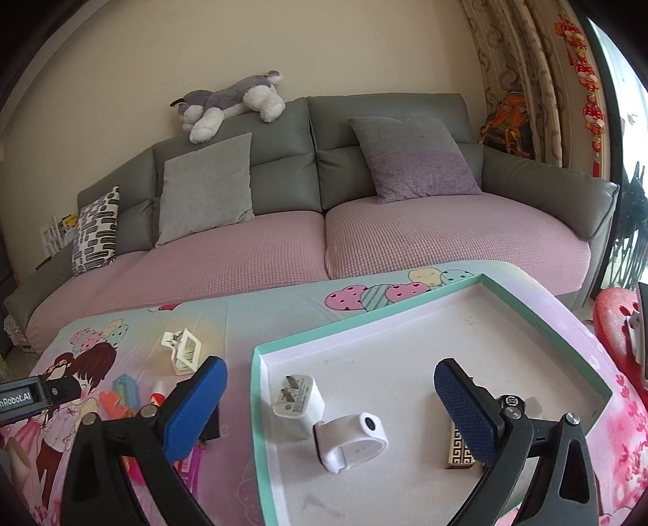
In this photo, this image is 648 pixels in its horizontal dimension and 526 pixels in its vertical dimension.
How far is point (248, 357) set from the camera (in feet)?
0.895

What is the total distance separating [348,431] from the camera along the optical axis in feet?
0.428

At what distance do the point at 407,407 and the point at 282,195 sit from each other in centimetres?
85.4

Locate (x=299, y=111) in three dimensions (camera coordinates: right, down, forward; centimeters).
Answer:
(-12.3, -75.4, 88.0)

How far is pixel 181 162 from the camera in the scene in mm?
785

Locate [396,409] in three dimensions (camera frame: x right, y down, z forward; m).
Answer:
(0.058, 0.106, 0.189)

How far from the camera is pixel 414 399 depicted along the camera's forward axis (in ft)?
0.633

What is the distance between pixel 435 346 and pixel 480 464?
0.134 m

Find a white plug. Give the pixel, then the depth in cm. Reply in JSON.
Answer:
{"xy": [300, 399], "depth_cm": 17.3}

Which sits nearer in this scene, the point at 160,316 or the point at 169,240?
the point at 160,316

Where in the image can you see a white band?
[352, 441]

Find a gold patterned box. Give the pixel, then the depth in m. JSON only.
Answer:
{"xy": [460, 451], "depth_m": 0.130}

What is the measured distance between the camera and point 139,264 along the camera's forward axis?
2.140 feet

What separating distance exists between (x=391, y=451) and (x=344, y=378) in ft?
0.286

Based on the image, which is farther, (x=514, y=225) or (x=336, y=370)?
(x=514, y=225)

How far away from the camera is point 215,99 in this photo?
83.4cm

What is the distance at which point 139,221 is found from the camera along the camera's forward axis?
0.897 meters

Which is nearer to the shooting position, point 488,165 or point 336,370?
point 336,370

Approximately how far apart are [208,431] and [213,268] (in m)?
0.396

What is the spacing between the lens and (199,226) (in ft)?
2.505

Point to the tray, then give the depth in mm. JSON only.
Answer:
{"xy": [256, 405], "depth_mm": 194}
